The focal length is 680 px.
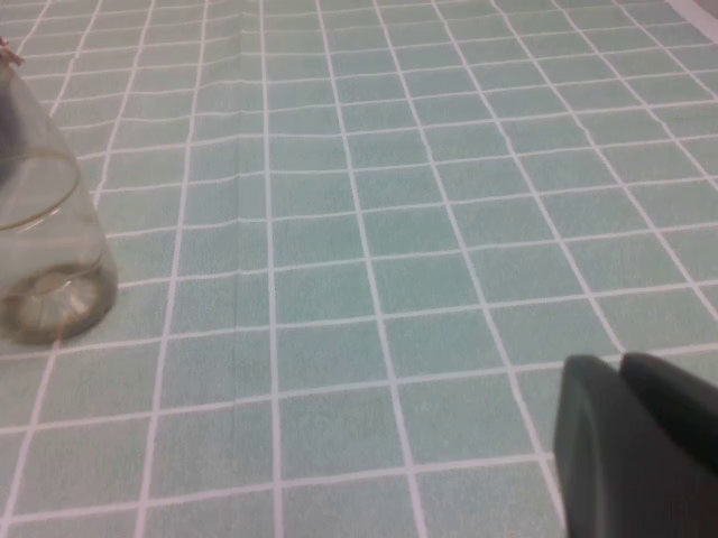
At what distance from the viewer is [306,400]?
30.2 centimetres

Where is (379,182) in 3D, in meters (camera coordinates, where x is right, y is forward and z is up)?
(0.014, 0.432, 0.065)

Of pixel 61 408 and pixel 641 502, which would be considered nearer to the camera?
pixel 641 502

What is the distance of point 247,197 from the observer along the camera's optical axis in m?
0.42

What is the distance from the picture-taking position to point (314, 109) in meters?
0.50

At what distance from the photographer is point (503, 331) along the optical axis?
13.06 inches

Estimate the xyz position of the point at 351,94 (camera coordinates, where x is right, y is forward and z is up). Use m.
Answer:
(-0.004, 0.519, 0.144)

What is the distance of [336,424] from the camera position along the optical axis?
292 millimetres

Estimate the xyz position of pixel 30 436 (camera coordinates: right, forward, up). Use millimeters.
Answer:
(-138, 292, -65)

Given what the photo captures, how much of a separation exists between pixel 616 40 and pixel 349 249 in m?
0.34

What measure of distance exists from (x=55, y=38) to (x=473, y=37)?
373mm

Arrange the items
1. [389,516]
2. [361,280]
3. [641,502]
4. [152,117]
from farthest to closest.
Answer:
[152,117]
[361,280]
[389,516]
[641,502]

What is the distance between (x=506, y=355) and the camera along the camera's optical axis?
32.0 cm

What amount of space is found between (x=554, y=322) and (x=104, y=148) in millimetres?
322

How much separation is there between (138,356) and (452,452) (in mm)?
154

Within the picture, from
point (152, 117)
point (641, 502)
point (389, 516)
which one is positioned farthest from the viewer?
point (152, 117)

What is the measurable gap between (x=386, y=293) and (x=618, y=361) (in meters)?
0.12

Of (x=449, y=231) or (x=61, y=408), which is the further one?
(x=449, y=231)

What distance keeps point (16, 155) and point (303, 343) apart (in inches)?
5.82

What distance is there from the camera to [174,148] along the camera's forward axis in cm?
46.8

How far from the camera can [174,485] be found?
27.2 centimetres

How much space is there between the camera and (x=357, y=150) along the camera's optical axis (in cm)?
46.0

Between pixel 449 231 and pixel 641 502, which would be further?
pixel 449 231
